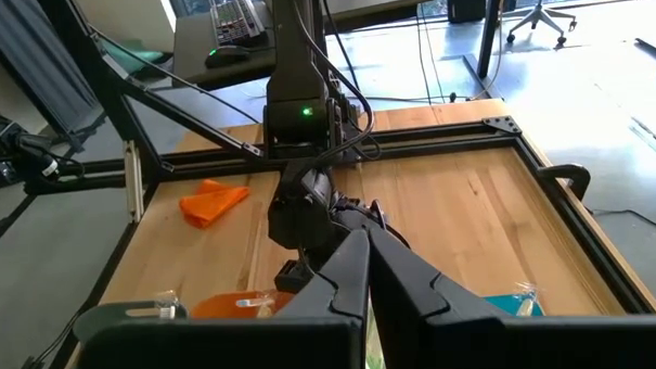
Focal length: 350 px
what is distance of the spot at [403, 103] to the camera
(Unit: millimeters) about 2439 mm
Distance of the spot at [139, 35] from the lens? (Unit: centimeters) about 328.9 cm
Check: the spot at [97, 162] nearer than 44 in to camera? yep
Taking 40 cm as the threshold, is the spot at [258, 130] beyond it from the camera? yep
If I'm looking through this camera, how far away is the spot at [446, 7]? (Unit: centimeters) about 326.6 cm
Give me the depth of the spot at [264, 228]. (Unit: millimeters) about 607 mm
